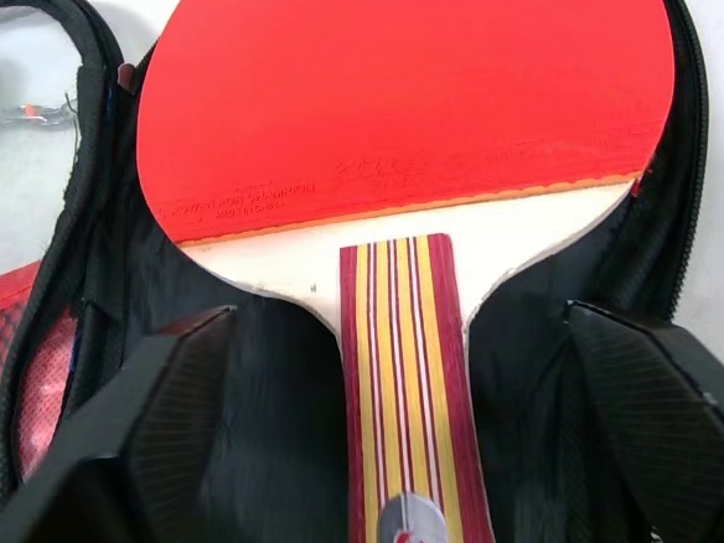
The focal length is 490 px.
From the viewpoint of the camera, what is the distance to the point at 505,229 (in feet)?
0.386

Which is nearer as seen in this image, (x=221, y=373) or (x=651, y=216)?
(x=221, y=373)

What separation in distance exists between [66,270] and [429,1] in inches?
5.52

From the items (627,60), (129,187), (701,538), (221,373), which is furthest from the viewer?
(129,187)

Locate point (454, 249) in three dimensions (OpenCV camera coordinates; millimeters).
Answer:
(21, -5, 114)

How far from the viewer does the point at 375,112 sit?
13.4 cm

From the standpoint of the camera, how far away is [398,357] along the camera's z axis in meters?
0.106

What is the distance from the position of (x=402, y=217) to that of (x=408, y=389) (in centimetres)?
4.8

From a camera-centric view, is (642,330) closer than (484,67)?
Yes

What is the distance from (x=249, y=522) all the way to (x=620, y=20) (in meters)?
0.159

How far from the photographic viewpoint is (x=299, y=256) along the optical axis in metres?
0.130

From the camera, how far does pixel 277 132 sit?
15.2 cm

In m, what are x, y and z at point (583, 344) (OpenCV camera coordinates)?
(0.048, 0.016, 0.107)

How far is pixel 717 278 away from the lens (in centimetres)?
12.4

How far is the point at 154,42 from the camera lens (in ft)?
0.653

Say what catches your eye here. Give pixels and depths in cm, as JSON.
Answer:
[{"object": "table tennis paddle", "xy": [404, 143], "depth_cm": 12.7}]

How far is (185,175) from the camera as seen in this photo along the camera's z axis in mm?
143

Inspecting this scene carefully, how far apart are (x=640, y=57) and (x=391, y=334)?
96 millimetres
